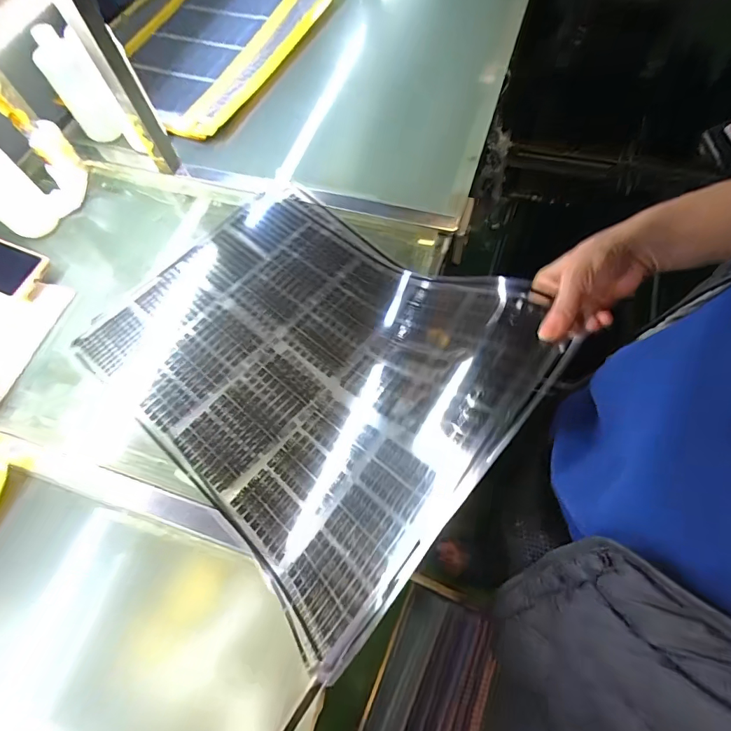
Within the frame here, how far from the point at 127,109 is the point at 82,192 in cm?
17.7

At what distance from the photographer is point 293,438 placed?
497 millimetres

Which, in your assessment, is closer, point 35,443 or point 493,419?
point 493,419

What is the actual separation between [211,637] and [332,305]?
427mm

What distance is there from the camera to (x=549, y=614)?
28.5cm

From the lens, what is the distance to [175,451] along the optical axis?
0.507 m

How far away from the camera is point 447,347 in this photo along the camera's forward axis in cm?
45.0

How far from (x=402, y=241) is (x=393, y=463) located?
364mm

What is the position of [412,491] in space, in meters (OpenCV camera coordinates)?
(0.044, 0.116, 0.379)

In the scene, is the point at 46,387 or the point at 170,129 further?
the point at 170,129

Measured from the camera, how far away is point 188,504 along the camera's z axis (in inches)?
18.76

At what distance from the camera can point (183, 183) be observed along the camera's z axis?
0.729m

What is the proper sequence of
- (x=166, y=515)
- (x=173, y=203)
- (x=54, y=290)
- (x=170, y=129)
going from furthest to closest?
(x=170, y=129), (x=173, y=203), (x=54, y=290), (x=166, y=515)

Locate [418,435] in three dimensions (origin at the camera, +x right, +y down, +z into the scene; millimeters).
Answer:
(53, 70, 411)

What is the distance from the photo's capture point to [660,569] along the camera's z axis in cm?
17.6

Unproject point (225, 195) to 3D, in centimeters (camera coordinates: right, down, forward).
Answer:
(-23.9, -29.1, 70.3)

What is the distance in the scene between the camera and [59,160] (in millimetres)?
702

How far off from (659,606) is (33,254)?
819 mm

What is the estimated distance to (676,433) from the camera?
21.9 centimetres

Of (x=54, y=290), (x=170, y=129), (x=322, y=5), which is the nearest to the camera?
(x=54, y=290)

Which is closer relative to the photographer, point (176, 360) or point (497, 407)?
point (497, 407)

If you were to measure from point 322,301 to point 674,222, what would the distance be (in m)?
0.404

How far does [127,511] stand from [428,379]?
381 millimetres
